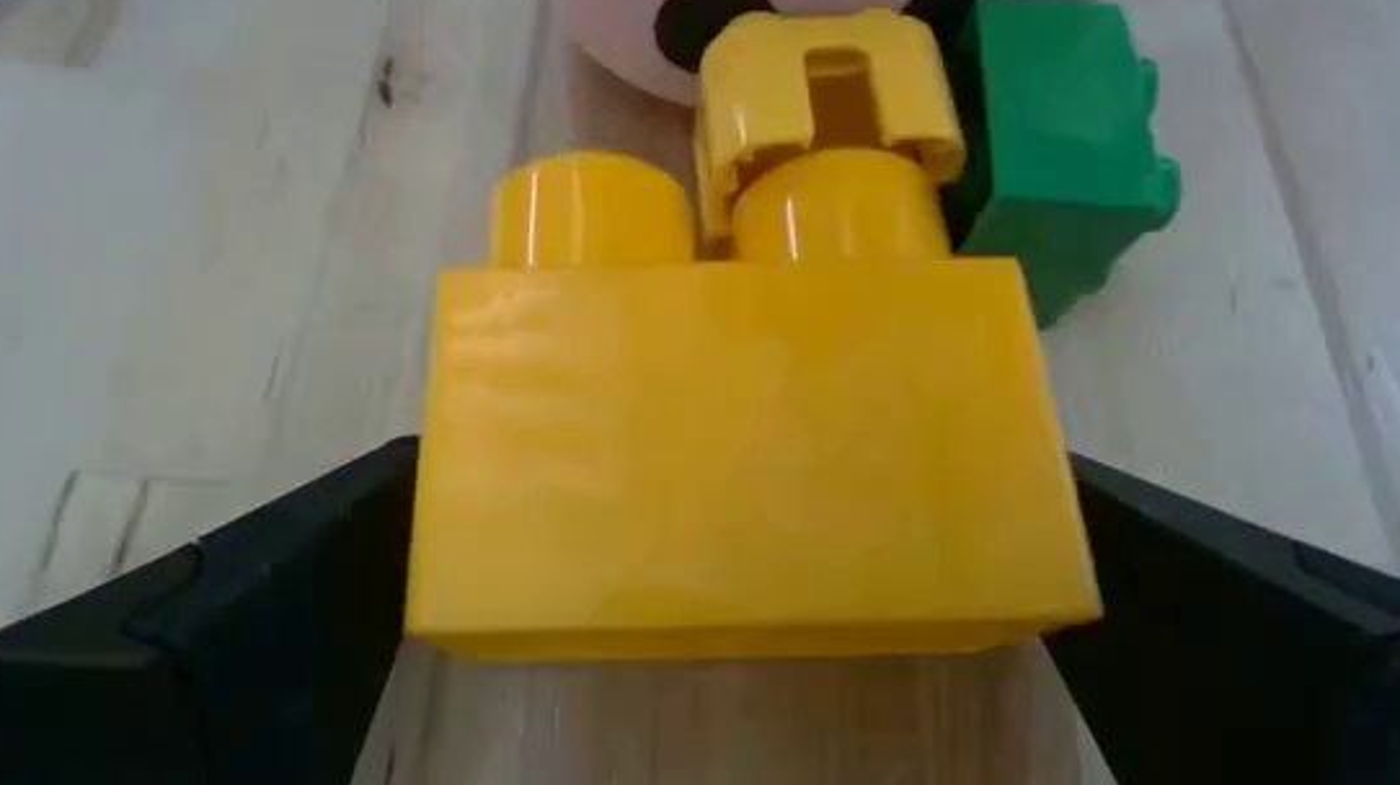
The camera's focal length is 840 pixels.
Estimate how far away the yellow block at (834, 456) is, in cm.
7.7
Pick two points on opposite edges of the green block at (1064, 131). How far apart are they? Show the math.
True size ~ 3.9 cm
Edge pixels: (1054, 319), (1072, 2)
Apparent size = sqrt((1072 - 1054)**2 + (319 - 2)**2) = 318 px
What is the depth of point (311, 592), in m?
0.076
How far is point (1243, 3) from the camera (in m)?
0.144
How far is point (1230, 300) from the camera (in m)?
0.119
